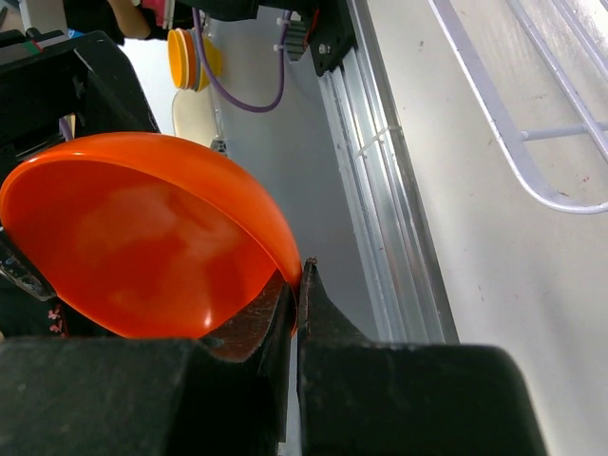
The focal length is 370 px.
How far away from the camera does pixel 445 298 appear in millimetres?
303

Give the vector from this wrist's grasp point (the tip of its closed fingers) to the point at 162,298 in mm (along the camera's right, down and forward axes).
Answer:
(-67, 17, 31)

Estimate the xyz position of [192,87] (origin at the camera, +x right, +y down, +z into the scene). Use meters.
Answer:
(-0.251, -0.290, 0.781)

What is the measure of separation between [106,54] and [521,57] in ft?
0.758

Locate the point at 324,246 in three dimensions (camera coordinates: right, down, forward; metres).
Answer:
(0.016, 0.026, 0.470)

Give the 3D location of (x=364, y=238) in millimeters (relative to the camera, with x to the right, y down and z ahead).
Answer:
(55, 14, 390)

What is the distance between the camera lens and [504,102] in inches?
9.36

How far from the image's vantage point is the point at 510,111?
235 mm

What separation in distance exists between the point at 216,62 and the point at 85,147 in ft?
2.418

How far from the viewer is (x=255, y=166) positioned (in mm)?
673

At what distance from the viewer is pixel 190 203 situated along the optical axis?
0.170 metres

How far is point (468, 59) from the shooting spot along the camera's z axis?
0.128 m

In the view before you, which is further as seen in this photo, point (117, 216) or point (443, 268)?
point (443, 268)

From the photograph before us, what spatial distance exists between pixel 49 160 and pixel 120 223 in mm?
59

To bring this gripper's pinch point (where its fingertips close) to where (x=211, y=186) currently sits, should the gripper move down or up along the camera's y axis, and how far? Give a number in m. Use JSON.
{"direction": "up", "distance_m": 0.030}

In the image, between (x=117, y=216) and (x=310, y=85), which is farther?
(x=310, y=85)

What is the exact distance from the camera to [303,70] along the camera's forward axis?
47.0 centimetres

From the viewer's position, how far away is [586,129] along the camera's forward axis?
0.198 m

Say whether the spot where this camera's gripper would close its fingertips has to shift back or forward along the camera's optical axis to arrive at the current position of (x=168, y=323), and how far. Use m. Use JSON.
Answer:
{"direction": "forward", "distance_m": 0.029}

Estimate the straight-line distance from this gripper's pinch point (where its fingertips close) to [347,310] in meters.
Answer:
0.302

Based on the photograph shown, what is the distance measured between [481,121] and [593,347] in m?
0.154

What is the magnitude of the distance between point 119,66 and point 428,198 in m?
0.235

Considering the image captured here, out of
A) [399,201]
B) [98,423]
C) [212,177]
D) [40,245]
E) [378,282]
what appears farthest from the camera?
[378,282]

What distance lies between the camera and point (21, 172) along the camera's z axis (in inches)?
4.57

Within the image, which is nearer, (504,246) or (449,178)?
(504,246)

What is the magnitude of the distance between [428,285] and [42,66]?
292 millimetres

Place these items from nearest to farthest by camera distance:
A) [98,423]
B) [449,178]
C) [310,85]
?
[98,423], [449,178], [310,85]
